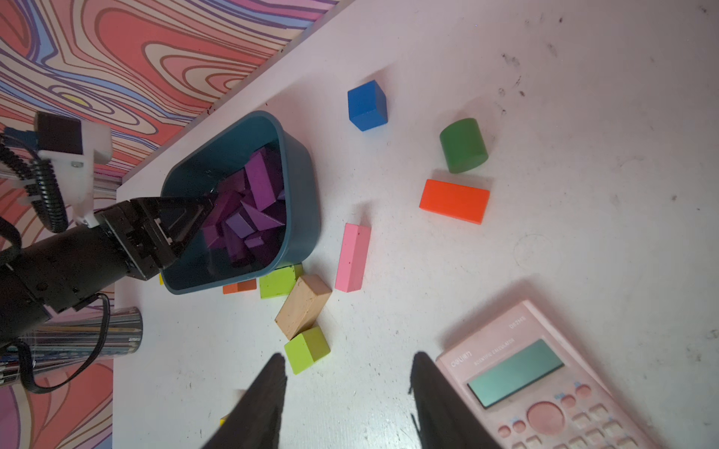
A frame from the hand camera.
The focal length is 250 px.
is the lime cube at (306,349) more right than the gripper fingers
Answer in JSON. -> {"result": false}
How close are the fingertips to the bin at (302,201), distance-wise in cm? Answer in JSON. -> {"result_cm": 19.2}
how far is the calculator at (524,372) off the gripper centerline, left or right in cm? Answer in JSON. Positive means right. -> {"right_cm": 12.3}
